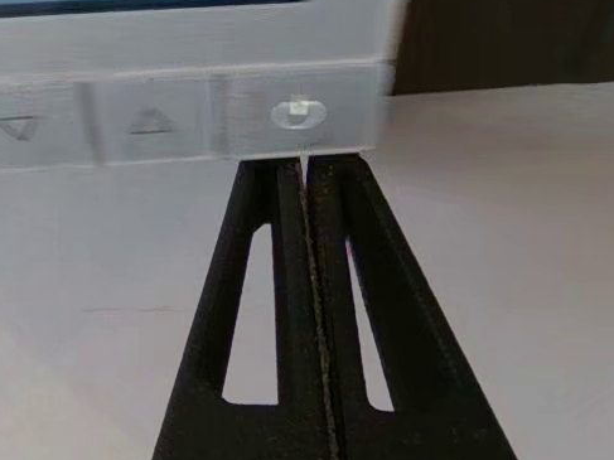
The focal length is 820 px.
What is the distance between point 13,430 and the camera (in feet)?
0.607

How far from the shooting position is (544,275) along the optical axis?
0.173 meters

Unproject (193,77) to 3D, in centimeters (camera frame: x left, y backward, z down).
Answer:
(1.3, -9.1, -1.7)

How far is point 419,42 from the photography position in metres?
0.101

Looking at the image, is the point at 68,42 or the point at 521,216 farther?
the point at 521,216

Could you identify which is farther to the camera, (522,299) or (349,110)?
(522,299)

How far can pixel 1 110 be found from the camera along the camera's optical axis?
9.2 centimetres

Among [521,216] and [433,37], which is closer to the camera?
[433,37]

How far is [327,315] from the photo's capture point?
0.314ft

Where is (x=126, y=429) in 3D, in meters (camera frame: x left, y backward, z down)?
(0.043, -0.193, 0.047)

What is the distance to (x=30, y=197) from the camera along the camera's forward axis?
0.129 metres

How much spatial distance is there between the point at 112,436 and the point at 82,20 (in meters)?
0.135

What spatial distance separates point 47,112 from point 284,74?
2.8 centimetres

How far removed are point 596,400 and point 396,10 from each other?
166 millimetres

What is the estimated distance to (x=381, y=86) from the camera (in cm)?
9.6

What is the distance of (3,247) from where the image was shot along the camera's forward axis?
137 mm

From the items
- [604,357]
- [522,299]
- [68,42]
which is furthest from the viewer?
[604,357]

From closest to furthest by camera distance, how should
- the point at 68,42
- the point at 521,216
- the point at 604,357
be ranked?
the point at 68,42 → the point at 521,216 → the point at 604,357

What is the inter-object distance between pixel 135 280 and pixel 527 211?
0.074 m

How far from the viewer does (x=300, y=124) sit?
0.098m

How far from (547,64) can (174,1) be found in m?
0.052

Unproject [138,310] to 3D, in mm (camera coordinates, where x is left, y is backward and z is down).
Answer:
(33, -158, 16)

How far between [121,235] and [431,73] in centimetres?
6.2
